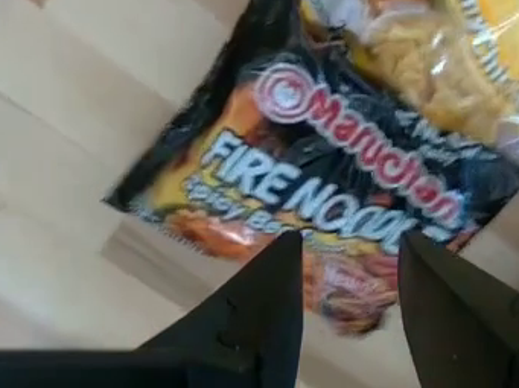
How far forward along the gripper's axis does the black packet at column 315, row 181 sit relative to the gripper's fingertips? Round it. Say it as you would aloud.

eight centimetres

